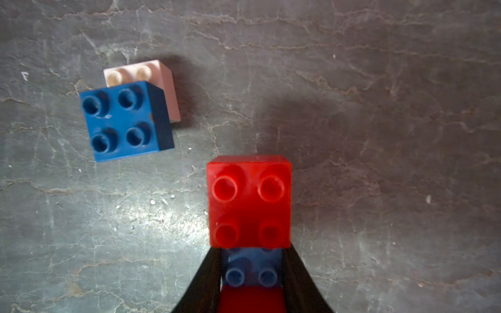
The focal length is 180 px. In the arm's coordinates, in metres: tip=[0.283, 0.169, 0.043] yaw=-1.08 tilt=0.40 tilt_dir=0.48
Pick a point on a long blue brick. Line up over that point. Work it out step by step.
Long blue brick: pixel (252, 271)
Where the gripper would land: (248, 253)
Error right in the picture ≈ 0.001 m
Error up in the picture ≈ 0.000 m
Picture right, in the arm's axes = (cos(yaw), sin(yaw)) = (cos(-1.08), sin(-1.08)) = (0.471, -0.882)
Picture up, in the arm's axes = (-sin(yaw), cos(yaw)) = (0.882, 0.471)
Move = error right × picture right + error up × picture up = 0.001 × (0.471, -0.882) + 0.000 × (0.882, 0.471) = (0.000, -0.001) m
New position = tip + move = (0.283, 0.169) + (0.000, -0.001) = (0.283, 0.168) m
Distance to move = √(0.000² + (-0.001)²) = 0.001 m
Lined up before the move (within 0.02 m)? 0.001 < 0.02, so yes
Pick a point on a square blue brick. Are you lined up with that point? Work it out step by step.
Square blue brick: pixel (125, 122)
Where the gripper would land: (248, 253)
Error right in the picture ≈ -0.060 m
Error up in the picture ≈ 0.065 m
Picture right, in the arm's axes = (cos(yaw), sin(yaw)) = (cos(-1.08), sin(-1.08)) = (0.471, -0.882)
Picture up, in the arm's axes = (-sin(yaw), cos(yaw)) = (0.882, 0.471)
Move = error right × picture right + error up × picture up = -0.060 × (0.471, -0.882) + 0.065 × (0.882, 0.471) = (0.029, 0.084) m
New position = tip + move = (0.283, 0.169) + (0.029, 0.084) = (0.312, 0.253) m
Distance to move = √(0.029² + 0.084²) = 0.089 m
Lined up (within 0.02 m)? 0.089 ≥ 0.02, so no
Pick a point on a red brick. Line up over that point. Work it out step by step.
Red brick: pixel (249, 201)
Where the gripper would land: (248, 253)
Error right in the picture ≈ 0.000 m
Error up in the picture ≈ 0.035 m
Picture right, in the arm's axes = (cos(yaw), sin(yaw)) = (cos(-1.08), sin(-1.08)) = (0.471, -0.882)
Picture up, in the arm's axes = (-sin(yaw), cos(yaw)) = (0.882, 0.471)
Move = error right × picture right + error up × picture up = 0.000 × (0.471, -0.882) + 0.035 × (0.882, 0.471) = (0.031, 0.016) m
New position = tip + move = (0.283, 0.169) + (0.031, 0.016) = (0.314, 0.185) m
Distance to move = √(0.031² + 0.016²) = 0.035 m
Lined up before the move (within 0.02 m)? 0.035 ≥ 0.02, so no
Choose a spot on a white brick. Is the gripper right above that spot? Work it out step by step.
White brick: pixel (165, 81)
Where the gripper would land: (248, 253)
Error right in the picture ≈ -0.050 m
Error up in the picture ≈ 0.089 m
Picture right, in the arm's axes = (cos(yaw), sin(yaw)) = (cos(-1.08), sin(-1.08)) = (0.471, -0.882)
Picture up, in the arm's axes = (-sin(yaw), cos(yaw)) = (0.882, 0.471)
Move = error right × picture right + error up × picture up = -0.050 × (0.471, -0.882) + 0.089 × (0.882, 0.471) = (0.055, 0.086) m
New position = tip + move = (0.283, 0.169) + (0.055, 0.086) = (0.338, 0.255) m
Distance to move = √(0.055² + 0.086²) = 0.102 m
Lined up (within 0.02 m)? 0.102 ≥ 0.02, so no
